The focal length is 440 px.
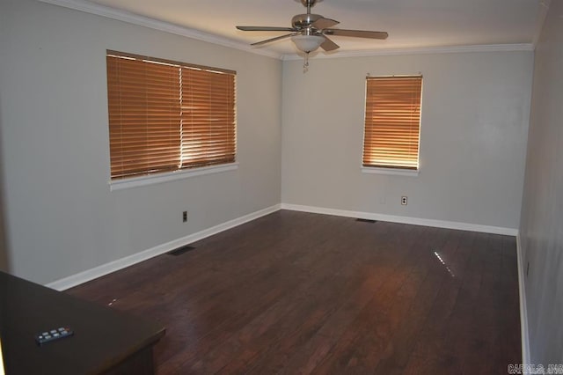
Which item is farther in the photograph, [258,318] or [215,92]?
[215,92]

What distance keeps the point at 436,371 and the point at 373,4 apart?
2.69 metres

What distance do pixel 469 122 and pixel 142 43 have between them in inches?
156

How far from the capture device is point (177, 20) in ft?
14.0

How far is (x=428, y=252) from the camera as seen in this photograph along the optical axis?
15.9 ft

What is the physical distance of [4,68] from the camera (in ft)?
10.1

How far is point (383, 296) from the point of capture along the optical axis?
3.63 meters

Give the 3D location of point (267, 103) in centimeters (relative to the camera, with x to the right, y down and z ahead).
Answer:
(-19, -120, 631)

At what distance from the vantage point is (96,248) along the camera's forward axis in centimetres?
389

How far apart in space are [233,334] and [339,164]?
12.8 feet

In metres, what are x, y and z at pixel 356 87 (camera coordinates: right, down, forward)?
(1.04, -1.39, 6.16)

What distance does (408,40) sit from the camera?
5.11 m

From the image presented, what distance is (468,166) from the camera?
5648 mm

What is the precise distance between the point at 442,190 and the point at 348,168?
4.29ft

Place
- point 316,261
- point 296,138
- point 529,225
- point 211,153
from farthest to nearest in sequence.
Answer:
point 296,138 → point 211,153 → point 316,261 → point 529,225

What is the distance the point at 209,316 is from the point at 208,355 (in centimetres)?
52

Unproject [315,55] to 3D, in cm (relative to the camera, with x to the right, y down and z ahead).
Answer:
(48, -186, 625)

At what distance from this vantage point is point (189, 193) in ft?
16.3

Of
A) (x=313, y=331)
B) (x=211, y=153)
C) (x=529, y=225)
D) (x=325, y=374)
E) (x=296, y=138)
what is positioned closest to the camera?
(x=325, y=374)

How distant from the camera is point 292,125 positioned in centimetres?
667

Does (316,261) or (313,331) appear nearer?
(313,331)

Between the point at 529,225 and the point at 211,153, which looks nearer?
the point at 529,225

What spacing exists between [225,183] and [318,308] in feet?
8.45
